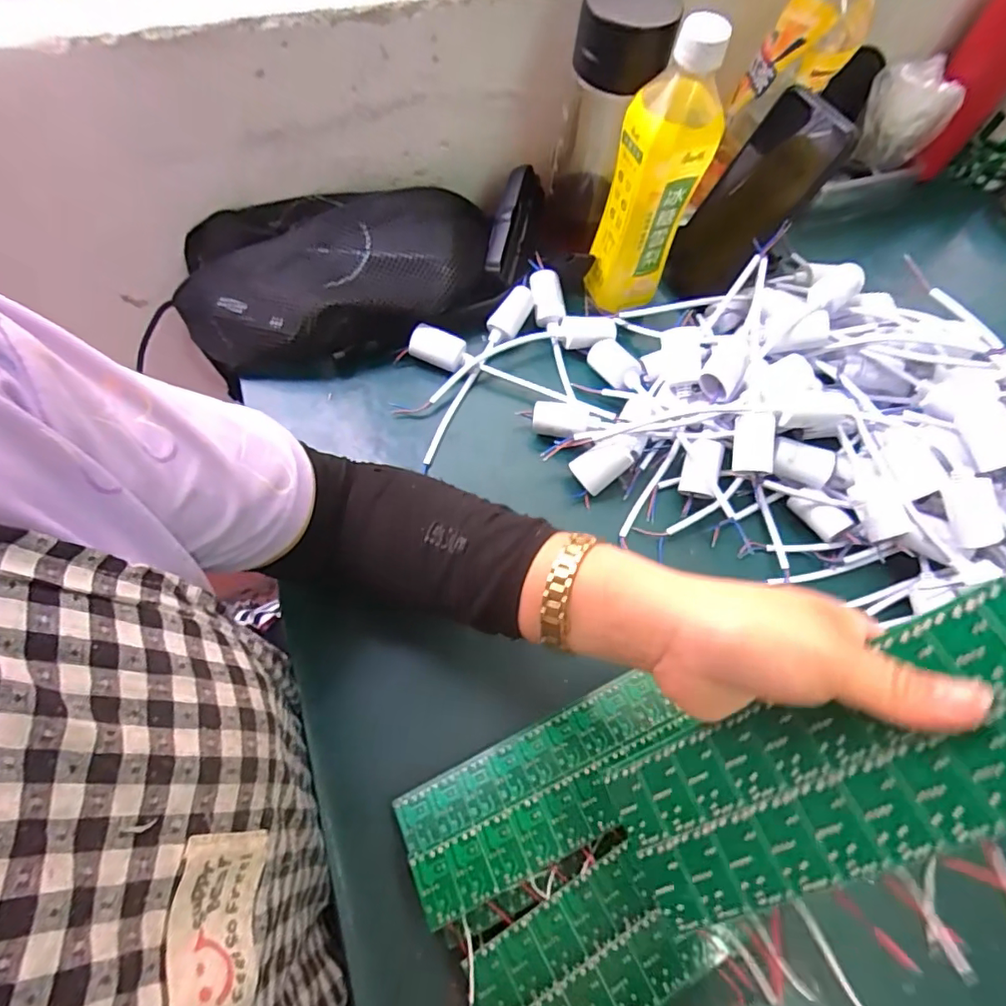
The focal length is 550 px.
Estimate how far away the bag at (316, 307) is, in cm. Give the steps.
Edge pixels: (181, 319), (490, 224)
Real span ≈ 28.3 cm
Span in the image = √((490 - 181)² + (319 - 224)²) = 323 px
Distance = focal length · real span / span in the image = 550 · 28.3 / 323 = 48.2 cm
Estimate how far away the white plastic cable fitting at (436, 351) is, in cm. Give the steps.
Edge pixels: (410, 336), (465, 359)
Real span ≈ 5.2 cm
Span in the image = √((465 - 410)² + (359 - 336)²) = 60 px
Distance = focal length · real span / span in the image = 550 · 5.2 / 60 = 47.7 cm
